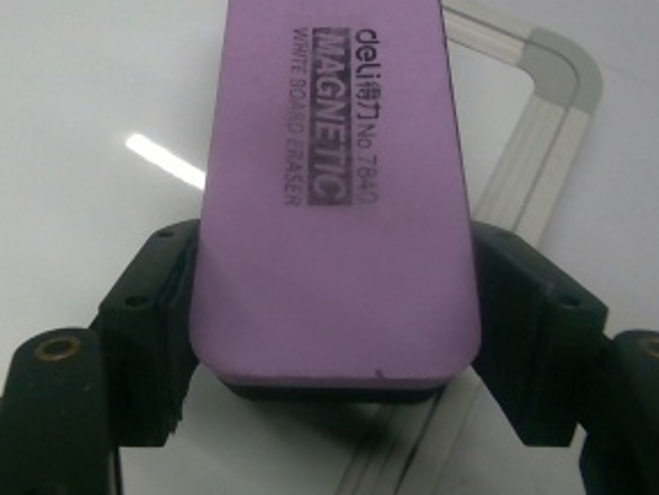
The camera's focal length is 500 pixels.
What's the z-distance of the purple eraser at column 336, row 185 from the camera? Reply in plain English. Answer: Along the camera's viewing axis, the purple eraser at column 336, row 185 is 9.1 cm out.
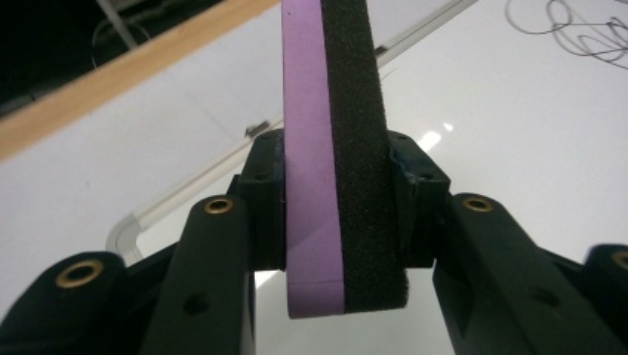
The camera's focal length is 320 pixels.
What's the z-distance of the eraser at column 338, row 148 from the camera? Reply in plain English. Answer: Along the camera's viewing axis, the eraser at column 338, row 148 is 9.6 cm out.
